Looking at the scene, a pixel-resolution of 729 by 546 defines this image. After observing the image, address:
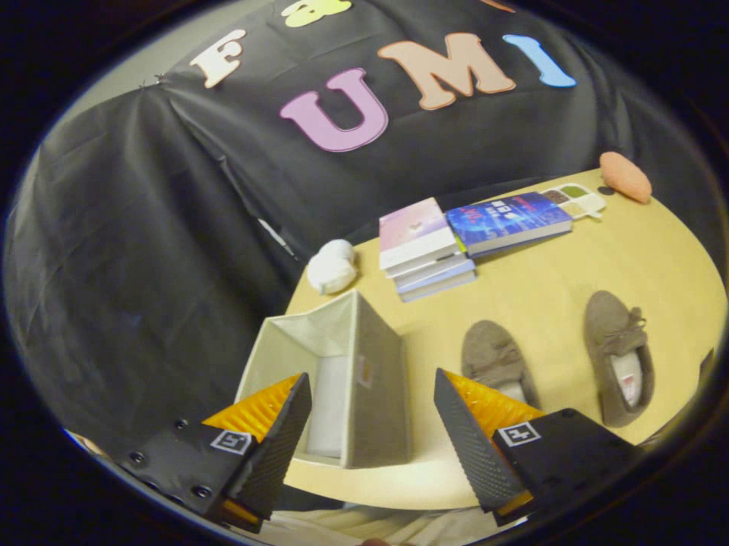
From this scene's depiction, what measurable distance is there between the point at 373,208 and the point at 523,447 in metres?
0.906

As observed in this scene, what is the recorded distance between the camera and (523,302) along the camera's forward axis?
36.3 centimetres

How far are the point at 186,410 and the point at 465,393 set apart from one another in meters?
0.681

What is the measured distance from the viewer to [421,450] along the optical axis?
25.1cm

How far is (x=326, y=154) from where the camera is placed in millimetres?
769

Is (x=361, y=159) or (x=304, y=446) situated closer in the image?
(x=304, y=446)

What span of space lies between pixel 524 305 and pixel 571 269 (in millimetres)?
140

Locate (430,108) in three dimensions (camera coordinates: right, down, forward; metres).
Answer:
(0.201, -0.607, 0.609)

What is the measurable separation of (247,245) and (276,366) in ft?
2.073

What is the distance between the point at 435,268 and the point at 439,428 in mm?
335

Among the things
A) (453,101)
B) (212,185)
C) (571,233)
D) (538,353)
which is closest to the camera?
(538,353)

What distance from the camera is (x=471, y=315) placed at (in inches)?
15.90

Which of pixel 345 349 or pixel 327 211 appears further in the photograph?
pixel 327 211

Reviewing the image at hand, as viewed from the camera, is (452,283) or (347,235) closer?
(452,283)

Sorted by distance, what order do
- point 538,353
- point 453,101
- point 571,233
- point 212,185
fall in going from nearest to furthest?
1. point 538,353
2. point 571,233
3. point 453,101
4. point 212,185

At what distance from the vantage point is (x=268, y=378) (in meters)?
0.352

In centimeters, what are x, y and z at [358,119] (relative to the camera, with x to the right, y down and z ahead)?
(-2.4, -58.2, 67.2)

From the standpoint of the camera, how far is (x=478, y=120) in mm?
601

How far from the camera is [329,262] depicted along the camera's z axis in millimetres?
652

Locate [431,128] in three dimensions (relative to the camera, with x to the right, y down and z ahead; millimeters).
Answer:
(210, -541, 658)

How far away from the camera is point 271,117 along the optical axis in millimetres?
680

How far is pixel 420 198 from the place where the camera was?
0.837 m

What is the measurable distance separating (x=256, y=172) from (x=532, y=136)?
1.022 meters
